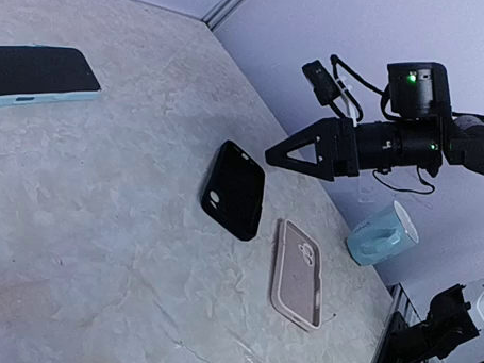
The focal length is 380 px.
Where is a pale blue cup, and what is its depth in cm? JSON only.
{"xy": [387, 233], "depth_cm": 58.1}
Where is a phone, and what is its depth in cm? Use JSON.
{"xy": [2, 76], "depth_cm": 26.0}
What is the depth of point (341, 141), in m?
0.392
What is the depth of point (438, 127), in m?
0.389
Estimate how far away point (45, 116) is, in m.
0.295
